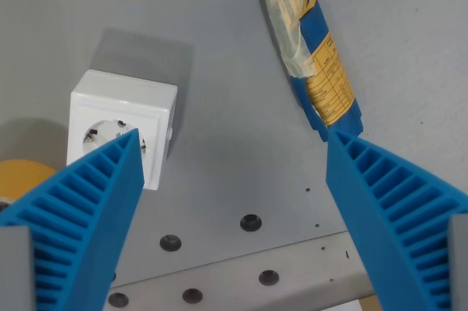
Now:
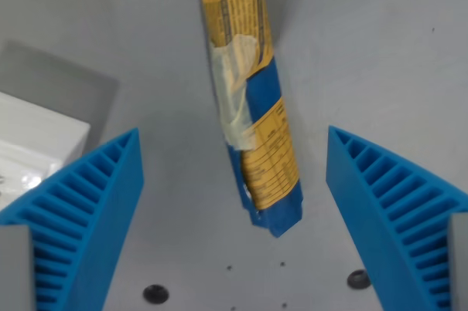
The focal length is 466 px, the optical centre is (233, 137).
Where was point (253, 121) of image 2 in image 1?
[310, 52]
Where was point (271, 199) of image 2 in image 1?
[336, 115]
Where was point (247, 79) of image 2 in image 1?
[299, 19]
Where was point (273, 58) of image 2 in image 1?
[317, 0]
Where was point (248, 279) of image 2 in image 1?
[325, 197]
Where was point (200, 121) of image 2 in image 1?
[264, 66]
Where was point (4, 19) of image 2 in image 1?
[100, 13]
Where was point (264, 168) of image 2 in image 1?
[326, 90]
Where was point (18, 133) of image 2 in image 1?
[130, 97]
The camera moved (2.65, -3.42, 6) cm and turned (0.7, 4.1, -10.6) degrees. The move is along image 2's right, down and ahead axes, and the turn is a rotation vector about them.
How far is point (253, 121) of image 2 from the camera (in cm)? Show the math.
In image 1: (310, 52)
Lens distortion: small
Without the rotation = (310, 52) rotated by (-0.7, -4.1, 10.6) degrees = (290, 71)
Disparity in y = 71 - 121 = -50 px
Pixels from centre = 71 - 137 = -66 px
Depth = (focal length · move down - pixels from centre · move ahead) / disparity = (466 · (-3.42) - (-66) · 6) / (-50) = (-1593.72 - (-396)) / (-50) = -1197.72 / (-50) = 24.0 cm
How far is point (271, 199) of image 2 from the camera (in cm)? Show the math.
In image 1: (336, 115)
Lens distortion: small
Without the rotation = (336, 115) rotated by (-0.7, -4.1, 10.6) degrees = (303, 137)
Disparity in y = 137 - 199 = -62 px
Pixels from centre = 137 - 137 = 0 px
Depth = (focal length · move down - pixels from centre · move ahead) / disparity = (466 · (-3.42) - 0 · 6) / (-62) = (-1593.72 - 0) / (-62) = -1593.72 / (-62) = 25.7 cm
